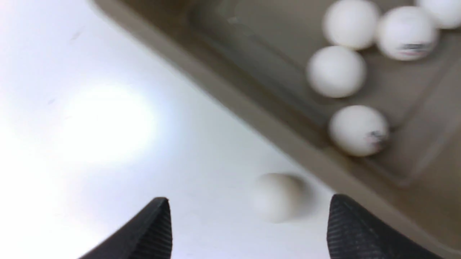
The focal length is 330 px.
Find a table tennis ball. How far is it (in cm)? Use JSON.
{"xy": [359, 130], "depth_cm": 23.8}
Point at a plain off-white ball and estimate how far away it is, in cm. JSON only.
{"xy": [277, 192], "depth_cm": 24.8}
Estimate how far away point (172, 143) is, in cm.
29.6
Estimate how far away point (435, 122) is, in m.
0.26
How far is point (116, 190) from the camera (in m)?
0.30
